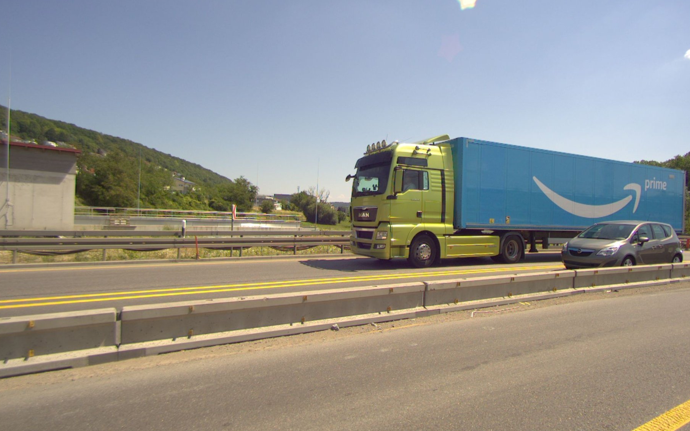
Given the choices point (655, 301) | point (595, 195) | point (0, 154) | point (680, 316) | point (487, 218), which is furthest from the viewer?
point (0, 154)

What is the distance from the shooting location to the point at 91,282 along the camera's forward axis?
7.51 meters

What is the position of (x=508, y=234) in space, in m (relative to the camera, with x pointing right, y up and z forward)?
(5.77, -0.63, 13.13)

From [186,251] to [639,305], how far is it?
539 inches

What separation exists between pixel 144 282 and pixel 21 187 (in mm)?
17981

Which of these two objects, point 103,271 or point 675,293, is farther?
point 103,271

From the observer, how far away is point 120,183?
3063 inches

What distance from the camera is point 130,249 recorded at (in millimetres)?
13445

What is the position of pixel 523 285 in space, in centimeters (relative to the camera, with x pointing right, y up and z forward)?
(338, -127, 704)

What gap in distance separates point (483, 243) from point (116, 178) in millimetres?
86701

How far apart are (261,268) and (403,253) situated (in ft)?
13.6

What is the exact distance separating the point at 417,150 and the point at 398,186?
1285 millimetres

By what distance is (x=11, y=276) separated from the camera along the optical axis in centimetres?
800

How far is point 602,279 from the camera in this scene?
8.27 metres

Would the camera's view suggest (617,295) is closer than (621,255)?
Yes

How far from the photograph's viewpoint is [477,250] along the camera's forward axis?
12.5 meters

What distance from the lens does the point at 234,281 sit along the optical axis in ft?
26.1

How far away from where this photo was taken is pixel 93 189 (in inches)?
3097

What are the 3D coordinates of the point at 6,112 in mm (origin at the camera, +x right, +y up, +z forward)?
(-17163, 5045, 19307)

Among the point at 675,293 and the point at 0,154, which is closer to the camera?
the point at 675,293

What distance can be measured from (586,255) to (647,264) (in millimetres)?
1827

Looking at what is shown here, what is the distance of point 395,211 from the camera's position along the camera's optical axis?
11.0 meters

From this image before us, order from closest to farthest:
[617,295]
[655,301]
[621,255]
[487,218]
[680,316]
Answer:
1. [680,316]
2. [655,301]
3. [617,295]
4. [621,255]
5. [487,218]
